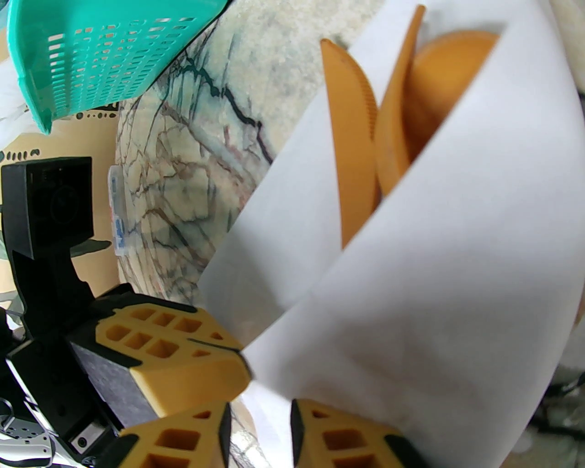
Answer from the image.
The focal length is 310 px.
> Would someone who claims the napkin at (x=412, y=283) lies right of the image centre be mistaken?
no
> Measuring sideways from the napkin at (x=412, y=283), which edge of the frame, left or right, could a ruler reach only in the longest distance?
left
